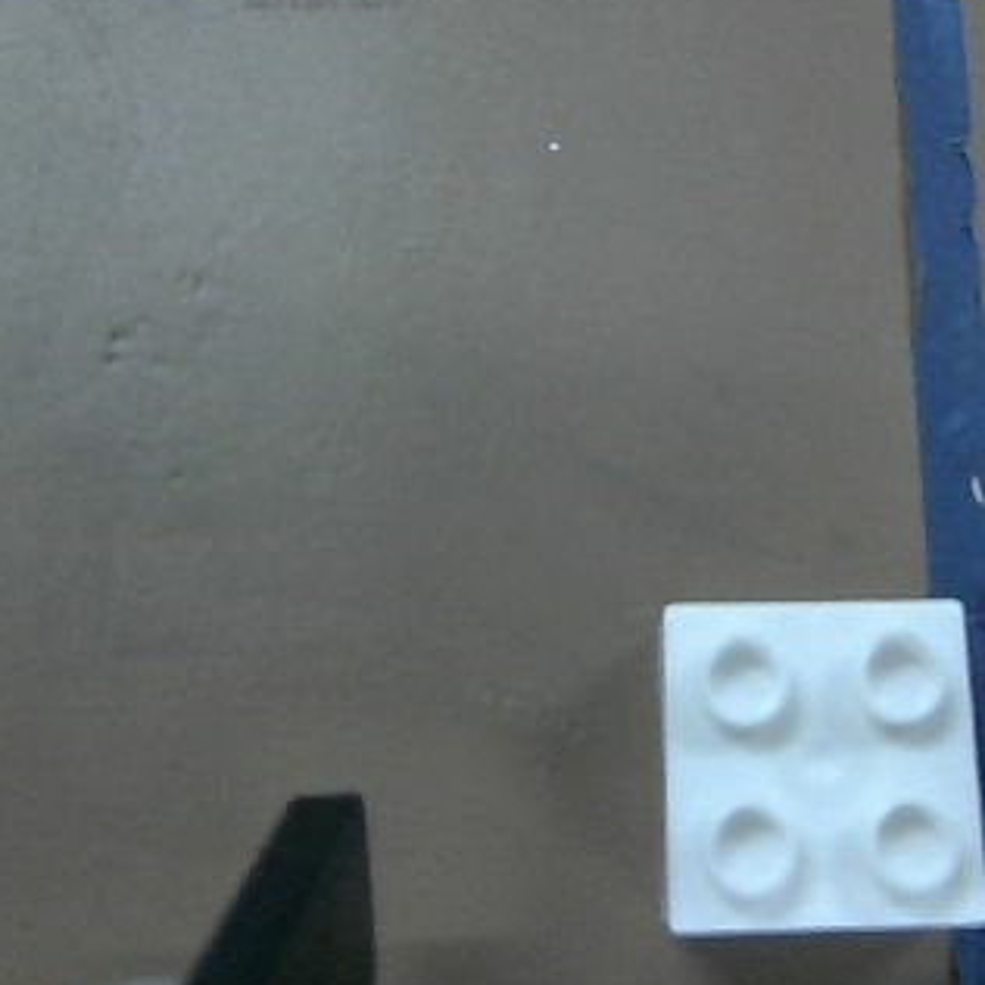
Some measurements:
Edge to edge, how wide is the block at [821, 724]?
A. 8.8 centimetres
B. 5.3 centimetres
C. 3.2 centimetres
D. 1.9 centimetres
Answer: C
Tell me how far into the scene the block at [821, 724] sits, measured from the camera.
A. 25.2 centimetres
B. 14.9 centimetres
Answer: B
